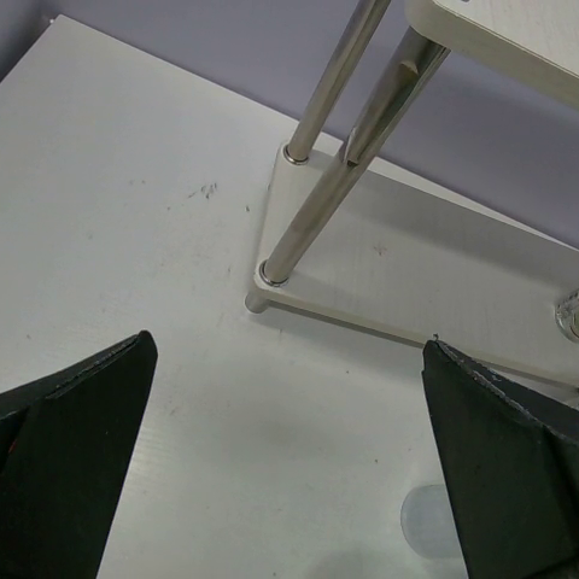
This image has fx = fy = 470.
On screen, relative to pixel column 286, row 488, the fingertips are higher.
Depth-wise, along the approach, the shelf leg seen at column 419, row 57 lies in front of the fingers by 7 inches.
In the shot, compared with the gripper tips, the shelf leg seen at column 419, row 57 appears higher.
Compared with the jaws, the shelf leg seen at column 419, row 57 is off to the right.
